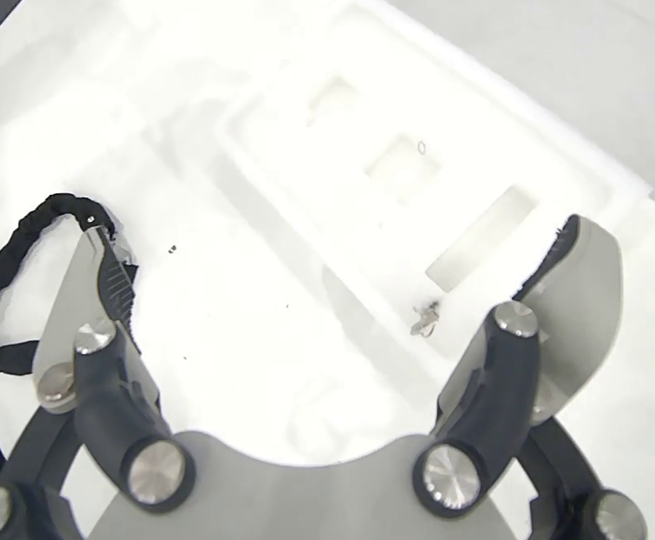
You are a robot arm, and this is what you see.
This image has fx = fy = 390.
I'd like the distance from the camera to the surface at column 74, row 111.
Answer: Maybe 435 mm.
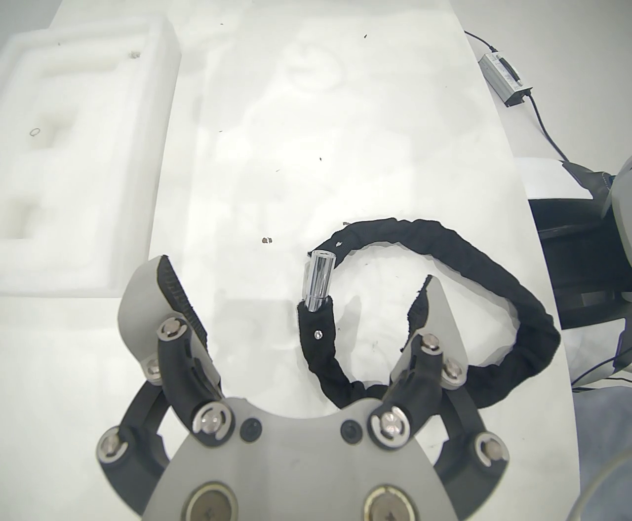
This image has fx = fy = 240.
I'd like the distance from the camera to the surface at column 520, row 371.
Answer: Maybe 185 mm.
